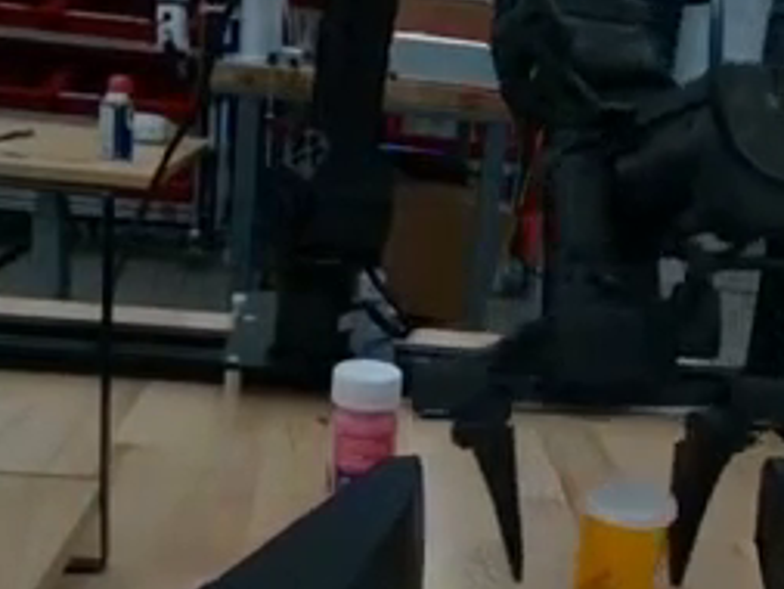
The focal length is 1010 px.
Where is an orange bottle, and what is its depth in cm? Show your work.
Position in the image: (621, 559)
Edges: (579, 553), (658, 563)
Size in pixels = sqrt((658 - 579)^2 + (563 - 553)^2) = 80 px
Physical size: about 3.8 cm
Depth = focal length * physical size / size in pixels = 1010 * 3.8 / 80 = 48.0 cm
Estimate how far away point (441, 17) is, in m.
3.07
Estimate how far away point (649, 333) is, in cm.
44.8
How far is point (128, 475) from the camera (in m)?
0.58
